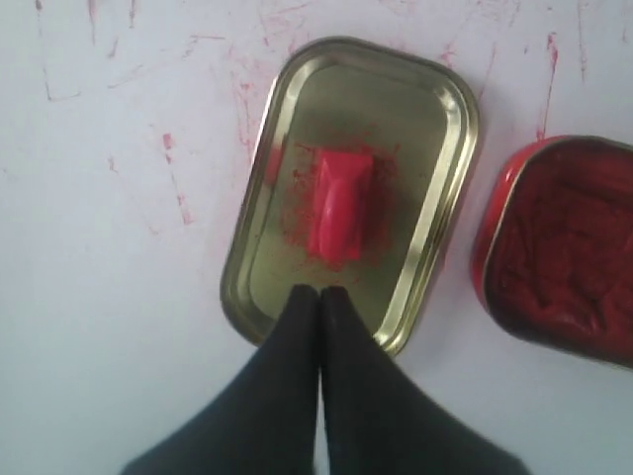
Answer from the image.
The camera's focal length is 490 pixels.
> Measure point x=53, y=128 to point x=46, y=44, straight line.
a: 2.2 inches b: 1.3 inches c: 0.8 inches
b
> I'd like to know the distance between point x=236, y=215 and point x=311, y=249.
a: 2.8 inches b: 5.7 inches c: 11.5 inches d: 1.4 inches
d
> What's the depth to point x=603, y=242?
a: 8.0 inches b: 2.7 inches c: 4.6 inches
a
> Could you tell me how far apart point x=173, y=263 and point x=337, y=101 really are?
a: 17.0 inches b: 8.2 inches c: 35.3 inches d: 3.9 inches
d
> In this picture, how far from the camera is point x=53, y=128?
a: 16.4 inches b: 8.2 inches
b
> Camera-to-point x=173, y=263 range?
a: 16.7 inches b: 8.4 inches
b
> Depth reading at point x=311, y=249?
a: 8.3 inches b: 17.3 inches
a
